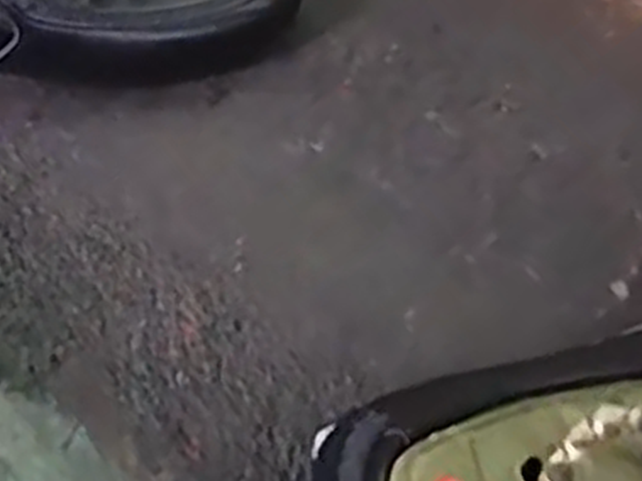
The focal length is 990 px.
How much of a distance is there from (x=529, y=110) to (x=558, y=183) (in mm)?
36

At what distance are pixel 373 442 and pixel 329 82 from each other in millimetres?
182

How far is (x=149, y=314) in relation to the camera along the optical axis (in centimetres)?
38.1

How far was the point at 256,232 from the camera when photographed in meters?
0.401

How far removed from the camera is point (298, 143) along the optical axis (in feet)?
1.378

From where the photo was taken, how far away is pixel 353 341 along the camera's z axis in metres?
0.392

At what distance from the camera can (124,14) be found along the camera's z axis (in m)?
0.377

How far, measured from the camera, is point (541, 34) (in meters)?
0.467

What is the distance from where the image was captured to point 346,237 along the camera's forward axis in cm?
40.8

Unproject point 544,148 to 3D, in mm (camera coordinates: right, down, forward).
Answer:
(95, -41, 442)

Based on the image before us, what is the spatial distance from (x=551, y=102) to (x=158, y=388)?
8.45 inches

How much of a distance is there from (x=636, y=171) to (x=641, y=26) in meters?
0.080

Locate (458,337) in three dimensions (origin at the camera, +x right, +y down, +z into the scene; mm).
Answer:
(51, 36, 402)

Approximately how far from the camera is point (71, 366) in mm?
367

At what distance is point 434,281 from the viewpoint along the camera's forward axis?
16.10 inches

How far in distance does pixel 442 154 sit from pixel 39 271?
175mm

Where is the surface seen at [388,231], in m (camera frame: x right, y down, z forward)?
(0.027, -0.005, 0.412)

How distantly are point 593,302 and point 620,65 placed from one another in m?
0.118
